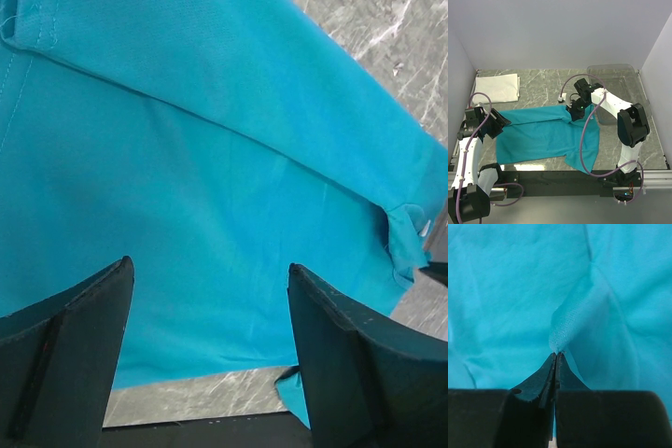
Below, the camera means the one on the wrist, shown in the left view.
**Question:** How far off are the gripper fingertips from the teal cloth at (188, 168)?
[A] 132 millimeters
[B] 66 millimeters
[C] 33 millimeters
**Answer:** [A]

